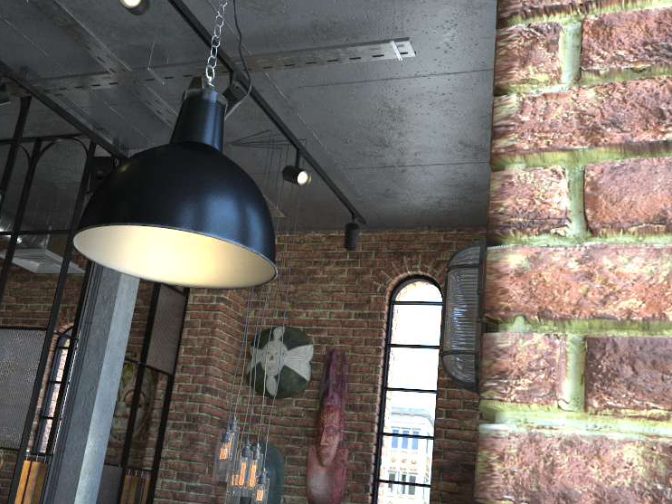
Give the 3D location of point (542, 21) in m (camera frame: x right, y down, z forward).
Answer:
(0.17, -0.20, 0.68)

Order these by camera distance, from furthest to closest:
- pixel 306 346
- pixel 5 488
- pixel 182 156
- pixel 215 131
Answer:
pixel 5 488
pixel 306 346
pixel 215 131
pixel 182 156

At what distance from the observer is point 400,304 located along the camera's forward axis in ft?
19.2

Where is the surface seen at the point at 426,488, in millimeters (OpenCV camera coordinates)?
(602, 1565, 5373)

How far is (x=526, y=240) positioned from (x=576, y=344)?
0.29 ft

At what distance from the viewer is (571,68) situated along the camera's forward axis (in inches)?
25.7

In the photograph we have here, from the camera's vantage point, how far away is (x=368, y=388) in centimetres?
559

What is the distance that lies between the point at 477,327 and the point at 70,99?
13.7 feet

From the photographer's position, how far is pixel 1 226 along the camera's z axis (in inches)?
226

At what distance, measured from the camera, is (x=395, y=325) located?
19.1ft

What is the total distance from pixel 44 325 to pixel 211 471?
2143 millimetres

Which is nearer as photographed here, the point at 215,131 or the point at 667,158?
the point at 667,158

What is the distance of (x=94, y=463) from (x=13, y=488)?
0.46 m

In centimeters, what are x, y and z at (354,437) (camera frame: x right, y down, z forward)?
(13, 127, 551)

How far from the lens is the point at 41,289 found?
6866 mm

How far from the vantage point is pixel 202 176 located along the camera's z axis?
6.16 feet

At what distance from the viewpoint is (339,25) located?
3502mm

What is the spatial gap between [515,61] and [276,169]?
14.8 feet

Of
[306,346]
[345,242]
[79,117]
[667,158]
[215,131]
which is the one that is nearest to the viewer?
[667,158]

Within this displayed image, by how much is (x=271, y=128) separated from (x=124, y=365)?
2655mm

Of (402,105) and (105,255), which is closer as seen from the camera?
(105,255)

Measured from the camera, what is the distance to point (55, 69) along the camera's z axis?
4.13m

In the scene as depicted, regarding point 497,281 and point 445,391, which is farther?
point 445,391
